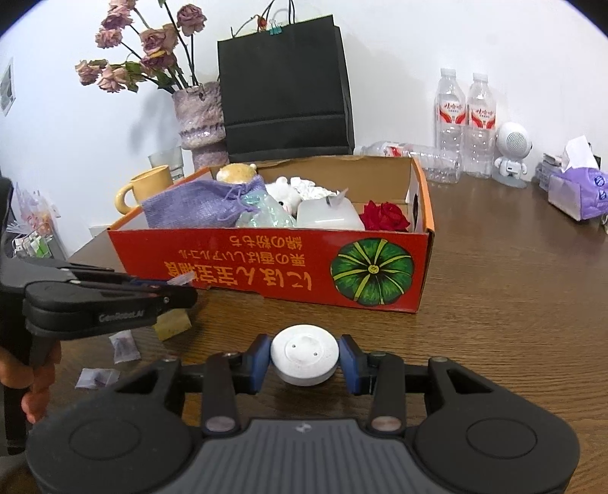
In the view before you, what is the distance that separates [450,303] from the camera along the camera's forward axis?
0.210m

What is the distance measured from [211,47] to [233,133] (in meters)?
0.289

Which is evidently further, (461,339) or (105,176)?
(105,176)

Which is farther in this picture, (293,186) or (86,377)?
(293,186)

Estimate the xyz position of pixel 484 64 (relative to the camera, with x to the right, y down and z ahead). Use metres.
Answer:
(0.370, -0.431, 0.370)

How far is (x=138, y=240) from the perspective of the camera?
0.249 m

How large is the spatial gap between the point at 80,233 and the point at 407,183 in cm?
151.7

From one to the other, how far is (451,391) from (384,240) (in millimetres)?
122

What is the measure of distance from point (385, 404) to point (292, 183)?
13.35 inches

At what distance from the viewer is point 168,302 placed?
0.557 feet

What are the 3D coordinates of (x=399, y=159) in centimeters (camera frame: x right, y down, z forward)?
(12.6, -15.2, 34.1)

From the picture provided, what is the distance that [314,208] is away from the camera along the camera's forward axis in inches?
11.23

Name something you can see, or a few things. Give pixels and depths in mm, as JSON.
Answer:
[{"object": "white round disc", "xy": [304, 355], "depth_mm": 134}]

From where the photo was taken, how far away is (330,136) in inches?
18.66

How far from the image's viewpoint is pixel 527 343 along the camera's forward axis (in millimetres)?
160

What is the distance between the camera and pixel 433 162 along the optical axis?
0.442 m

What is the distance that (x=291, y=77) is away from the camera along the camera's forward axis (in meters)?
0.429

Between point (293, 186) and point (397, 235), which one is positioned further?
point (293, 186)
